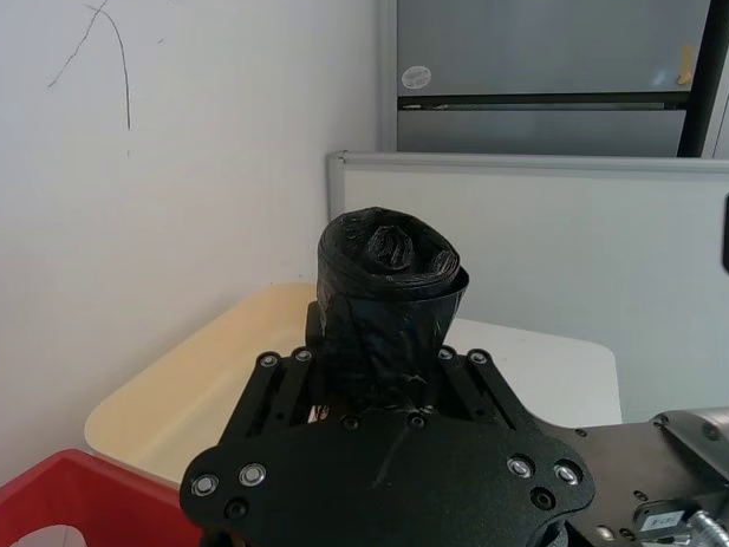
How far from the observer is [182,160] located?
0.557 m

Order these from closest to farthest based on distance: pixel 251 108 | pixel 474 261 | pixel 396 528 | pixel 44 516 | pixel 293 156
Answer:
pixel 396 528 < pixel 44 516 < pixel 251 108 < pixel 293 156 < pixel 474 261

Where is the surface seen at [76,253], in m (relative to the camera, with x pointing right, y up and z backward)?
(-0.279, 0.019, -0.448)

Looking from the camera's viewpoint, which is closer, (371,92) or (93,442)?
(93,442)

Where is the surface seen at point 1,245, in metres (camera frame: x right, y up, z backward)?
(-0.304, 0.024, -0.388)

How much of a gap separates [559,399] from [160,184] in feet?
1.709

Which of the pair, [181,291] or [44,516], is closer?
[44,516]

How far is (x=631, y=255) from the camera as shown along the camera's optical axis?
0.735m

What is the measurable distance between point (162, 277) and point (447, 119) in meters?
0.740

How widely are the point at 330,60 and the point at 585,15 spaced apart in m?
0.502

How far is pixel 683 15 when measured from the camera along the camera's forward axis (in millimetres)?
839

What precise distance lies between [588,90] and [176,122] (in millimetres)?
797

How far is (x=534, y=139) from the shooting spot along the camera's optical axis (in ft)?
3.267

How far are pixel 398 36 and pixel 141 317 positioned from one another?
827 millimetres

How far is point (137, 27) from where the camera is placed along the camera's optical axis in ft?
1.569

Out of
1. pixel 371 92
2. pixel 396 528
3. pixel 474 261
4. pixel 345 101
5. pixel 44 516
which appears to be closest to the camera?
pixel 396 528

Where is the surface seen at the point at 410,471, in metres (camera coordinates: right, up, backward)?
(0.010, -0.043, -0.101)

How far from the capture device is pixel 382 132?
1.087 m

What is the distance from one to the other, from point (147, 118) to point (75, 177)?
0.108 meters

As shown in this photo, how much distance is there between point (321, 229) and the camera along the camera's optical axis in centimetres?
89.1

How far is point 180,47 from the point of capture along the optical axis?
1.741ft

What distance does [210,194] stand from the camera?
60.7cm

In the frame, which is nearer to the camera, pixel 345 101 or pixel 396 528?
pixel 396 528
